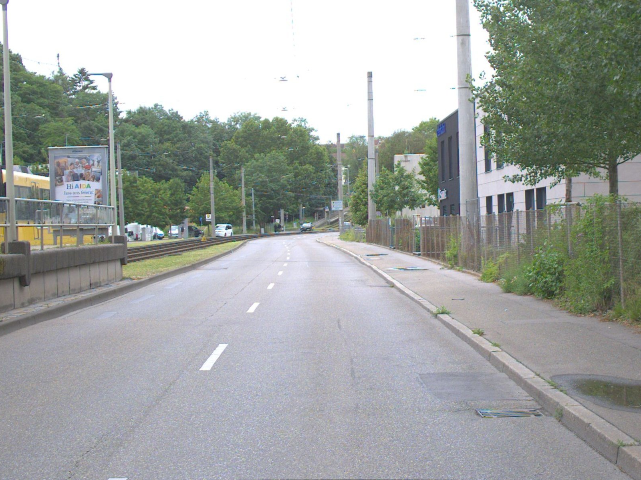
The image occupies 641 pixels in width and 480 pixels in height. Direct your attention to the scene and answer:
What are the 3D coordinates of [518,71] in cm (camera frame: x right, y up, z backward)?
(399, 337, -2755)

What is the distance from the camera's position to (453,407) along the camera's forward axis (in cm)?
1155

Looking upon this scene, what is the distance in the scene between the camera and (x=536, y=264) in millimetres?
27382

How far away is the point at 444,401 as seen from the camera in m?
11.8

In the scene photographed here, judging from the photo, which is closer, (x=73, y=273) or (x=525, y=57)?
(x=73, y=273)

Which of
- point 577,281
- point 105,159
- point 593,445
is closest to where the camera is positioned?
point 593,445

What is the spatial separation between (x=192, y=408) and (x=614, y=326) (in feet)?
27.1

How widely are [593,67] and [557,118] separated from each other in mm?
4283

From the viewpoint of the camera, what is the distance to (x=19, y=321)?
63.0 ft

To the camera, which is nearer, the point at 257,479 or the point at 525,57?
the point at 257,479

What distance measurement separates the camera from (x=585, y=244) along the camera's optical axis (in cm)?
2170

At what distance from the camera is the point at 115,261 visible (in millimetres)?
30184

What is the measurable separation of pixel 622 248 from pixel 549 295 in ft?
13.8

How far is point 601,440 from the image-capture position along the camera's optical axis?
9.19 meters

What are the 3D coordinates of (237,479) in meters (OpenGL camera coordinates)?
(-0.50, -1.42, -8.20)

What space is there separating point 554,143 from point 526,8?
285 centimetres

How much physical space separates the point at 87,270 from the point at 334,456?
18.9m

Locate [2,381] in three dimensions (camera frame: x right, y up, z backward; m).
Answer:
(-3.08, -1.36, -13.33)

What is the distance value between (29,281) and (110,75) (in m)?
12.4

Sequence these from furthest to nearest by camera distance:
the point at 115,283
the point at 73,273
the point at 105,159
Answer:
the point at 105,159 → the point at 115,283 → the point at 73,273

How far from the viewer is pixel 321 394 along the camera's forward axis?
40.6 ft

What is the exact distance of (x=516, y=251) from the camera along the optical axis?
31.1 metres

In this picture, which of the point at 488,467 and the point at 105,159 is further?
the point at 105,159
